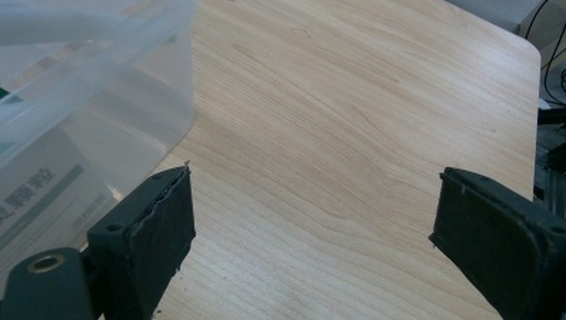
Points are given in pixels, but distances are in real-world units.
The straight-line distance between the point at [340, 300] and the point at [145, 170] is 14.0 centimeters.
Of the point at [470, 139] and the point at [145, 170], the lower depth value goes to the point at [145, 170].
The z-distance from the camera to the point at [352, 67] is 28.1 centimeters.
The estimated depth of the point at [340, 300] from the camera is 17.6 centimeters.
